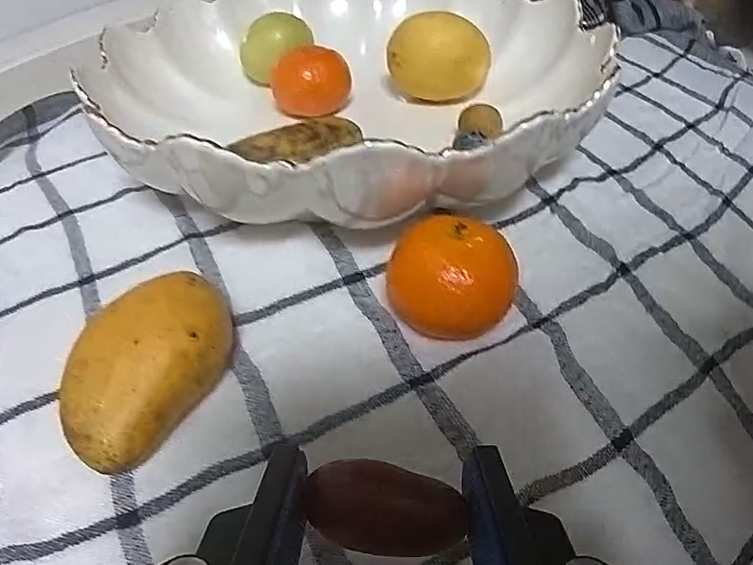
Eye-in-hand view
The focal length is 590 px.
If we keep only the pixel columns to the left of the mango at pixel (147, 369)'s center, is the lemon at pixel (437, 57)'s center kept? Format: JSON -> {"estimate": "no"}
Of the spotted banana at pixel (301, 138) or the lemon at pixel (437, 57), which would a left-moving sweep hit last? Format: JSON -> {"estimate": "the spotted banana"}
Someone ordered these by distance from the lens, farthest first: the dark red oblong fruit at pixel (387, 508), then the large orange at pixel (451, 278). Is that wrong or correct? Format: JSON -> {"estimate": "wrong"}
Someone behind the camera is looking at the large orange at pixel (451, 278). Which way should they turn their head to see the spotted banana at pixel (301, 138), right or left? Format: JSON -> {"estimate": "left"}
To slide the green fruit at pixel (274, 45) toward the dark red oblong fruit at pixel (387, 508), which way should I push it, right or left, from the camera's view? Format: JSON -> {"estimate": "right"}
To set a block down between the green fruit at pixel (274, 45) and the small brown fruit at pixel (478, 119) in the image, which side of the green fruit at pixel (274, 45) should it go on, right or left? Format: JSON -> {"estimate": "right"}
